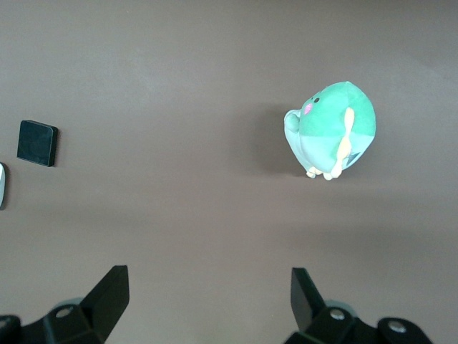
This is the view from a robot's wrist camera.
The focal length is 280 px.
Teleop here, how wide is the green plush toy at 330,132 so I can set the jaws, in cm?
10.7 cm
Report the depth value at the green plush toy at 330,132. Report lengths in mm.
364 mm
